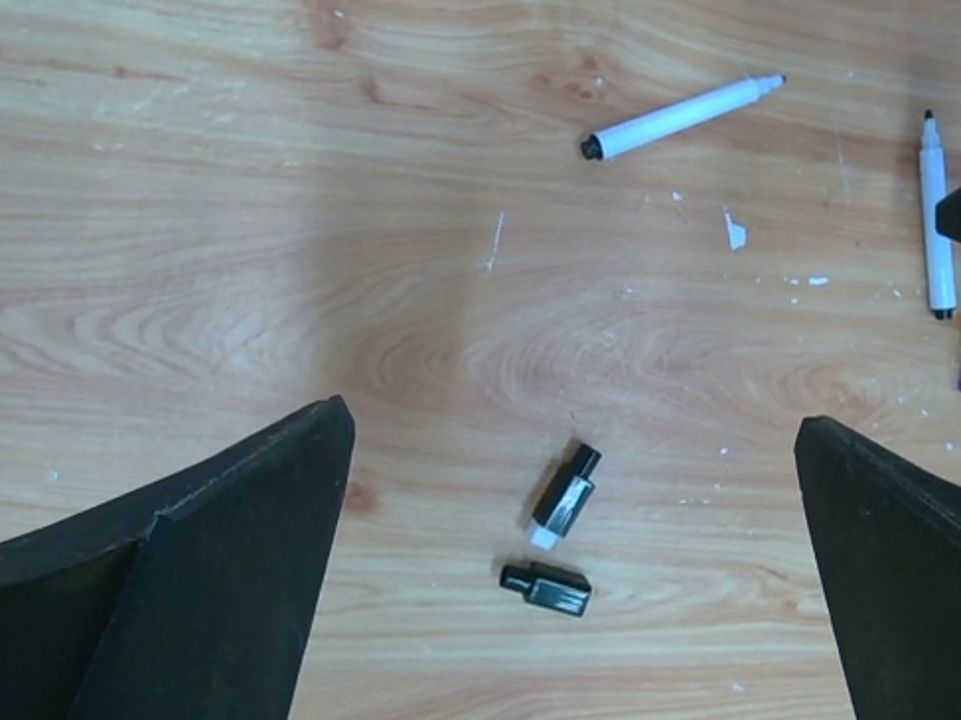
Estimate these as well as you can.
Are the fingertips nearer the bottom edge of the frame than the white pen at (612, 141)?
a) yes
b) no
a
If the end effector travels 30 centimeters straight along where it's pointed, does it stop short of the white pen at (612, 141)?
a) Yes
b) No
b
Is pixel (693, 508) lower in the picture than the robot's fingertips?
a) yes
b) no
a
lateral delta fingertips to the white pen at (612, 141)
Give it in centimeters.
1.1 centimeters right
